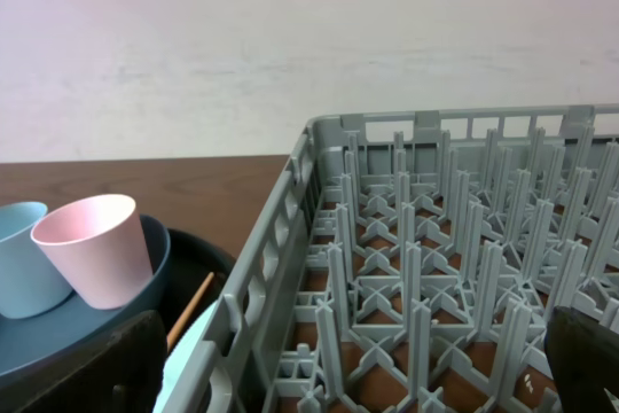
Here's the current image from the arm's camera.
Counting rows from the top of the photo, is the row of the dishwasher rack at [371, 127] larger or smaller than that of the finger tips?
Smaller.
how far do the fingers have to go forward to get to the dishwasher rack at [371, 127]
About 41.9 cm.
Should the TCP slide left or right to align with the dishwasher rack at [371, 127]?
Right.
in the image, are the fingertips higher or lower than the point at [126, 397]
Higher.
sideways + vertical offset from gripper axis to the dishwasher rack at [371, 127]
1.7 cm to the right, then 4.1 cm down.
